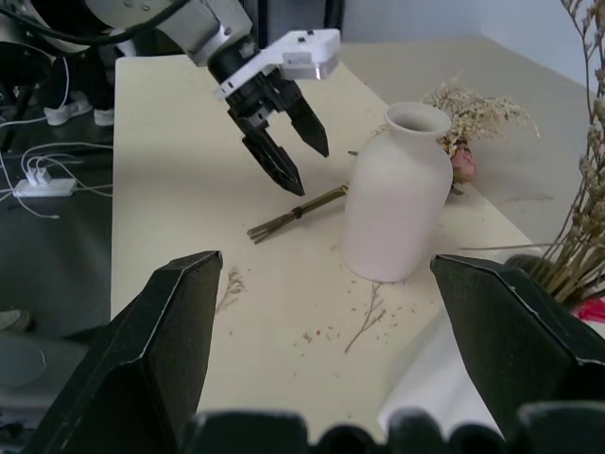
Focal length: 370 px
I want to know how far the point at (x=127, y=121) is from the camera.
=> The camera is 511mm from the point at (x=127, y=121).
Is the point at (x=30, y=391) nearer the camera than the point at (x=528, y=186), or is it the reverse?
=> The point at (x=30, y=391) is closer.
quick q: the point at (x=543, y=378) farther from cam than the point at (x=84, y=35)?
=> nope
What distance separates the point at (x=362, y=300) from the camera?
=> Looks like 322mm.
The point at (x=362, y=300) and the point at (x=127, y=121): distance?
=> ~406mm
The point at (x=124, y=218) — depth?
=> It's about 374mm away.
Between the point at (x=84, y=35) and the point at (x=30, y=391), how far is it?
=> Roughly 315mm.
